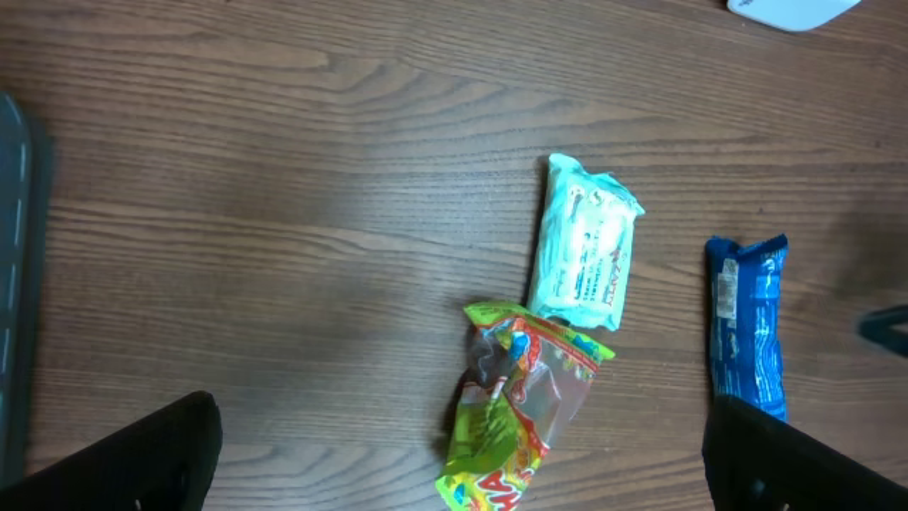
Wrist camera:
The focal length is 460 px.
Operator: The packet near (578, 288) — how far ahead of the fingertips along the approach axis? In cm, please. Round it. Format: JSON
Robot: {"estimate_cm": 23}
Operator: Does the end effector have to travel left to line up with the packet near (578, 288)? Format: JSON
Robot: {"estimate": false}
